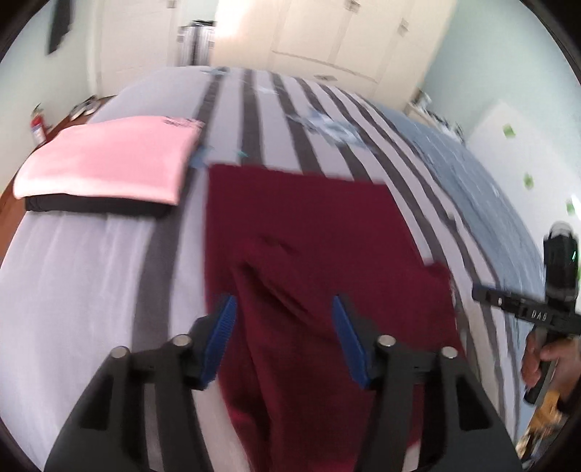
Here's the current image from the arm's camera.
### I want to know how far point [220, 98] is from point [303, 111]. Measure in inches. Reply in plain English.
approx 7.3 in

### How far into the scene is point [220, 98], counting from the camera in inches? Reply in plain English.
I'd estimate 15.5 in.

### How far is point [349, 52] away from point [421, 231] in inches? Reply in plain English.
Approximately 58.0 in.

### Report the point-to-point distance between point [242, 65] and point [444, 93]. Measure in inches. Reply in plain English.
~61.0 in

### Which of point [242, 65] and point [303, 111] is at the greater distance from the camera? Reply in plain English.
Looks like point [242, 65].

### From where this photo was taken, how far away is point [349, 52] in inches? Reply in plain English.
It's roughly 41.7 in from the lens.

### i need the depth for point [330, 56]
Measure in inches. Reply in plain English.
Close to 42.9 in.

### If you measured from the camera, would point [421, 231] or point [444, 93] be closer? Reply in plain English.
Point [421, 231], it seems.

